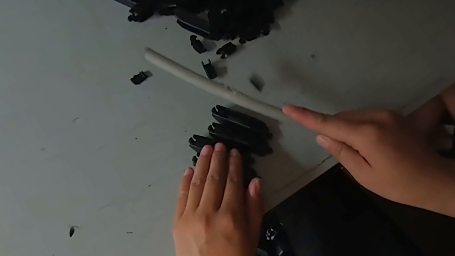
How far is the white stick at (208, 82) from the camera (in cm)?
27.5
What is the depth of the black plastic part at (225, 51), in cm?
38.0
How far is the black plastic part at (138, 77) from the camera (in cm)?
36.2
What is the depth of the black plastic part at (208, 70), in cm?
36.5
